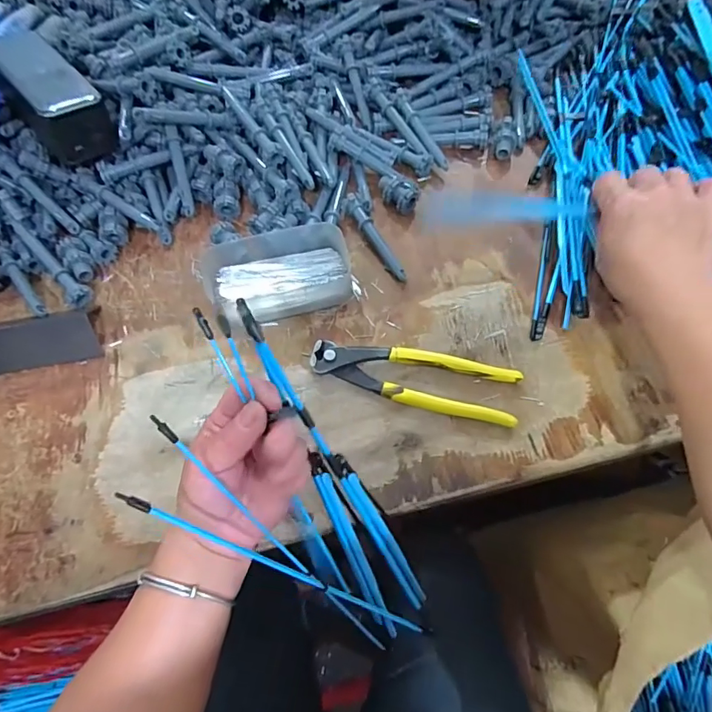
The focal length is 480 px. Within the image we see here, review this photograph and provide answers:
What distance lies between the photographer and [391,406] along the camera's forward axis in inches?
14.90

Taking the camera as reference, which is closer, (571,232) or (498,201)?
(571,232)

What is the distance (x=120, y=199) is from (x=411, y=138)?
0.28 metres

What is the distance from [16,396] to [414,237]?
36.6 centimetres

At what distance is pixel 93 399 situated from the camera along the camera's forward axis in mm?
386

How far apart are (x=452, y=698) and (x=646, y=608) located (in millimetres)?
188

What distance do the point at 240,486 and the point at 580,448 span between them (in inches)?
9.91

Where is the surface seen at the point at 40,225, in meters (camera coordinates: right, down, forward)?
(-0.285, -0.117, 0.446)

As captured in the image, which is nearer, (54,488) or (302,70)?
(54,488)

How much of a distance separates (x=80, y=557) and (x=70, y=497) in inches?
1.79

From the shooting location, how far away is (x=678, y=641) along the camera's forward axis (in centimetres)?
31.1

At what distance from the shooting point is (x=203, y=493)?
0.28 meters

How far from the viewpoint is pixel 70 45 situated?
48.0 cm

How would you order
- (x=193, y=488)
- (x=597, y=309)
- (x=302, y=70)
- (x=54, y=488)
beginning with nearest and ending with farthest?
(x=193, y=488) → (x=54, y=488) → (x=597, y=309) → (x=302, y=70)

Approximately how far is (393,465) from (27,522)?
0.27 meters

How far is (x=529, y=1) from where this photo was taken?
0.58 meters

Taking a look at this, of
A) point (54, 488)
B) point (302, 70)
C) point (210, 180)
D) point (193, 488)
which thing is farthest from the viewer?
point (302, 70)

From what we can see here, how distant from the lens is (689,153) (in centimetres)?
43.0

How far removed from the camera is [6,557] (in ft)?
1.09

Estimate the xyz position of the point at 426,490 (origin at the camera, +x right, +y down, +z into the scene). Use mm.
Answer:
(53, 100, 346)

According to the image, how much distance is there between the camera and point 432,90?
533mm

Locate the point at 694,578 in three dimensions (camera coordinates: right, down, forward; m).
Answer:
(0.247, 0.163, 0.335)

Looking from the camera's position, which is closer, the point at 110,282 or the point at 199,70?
the point at 110,282
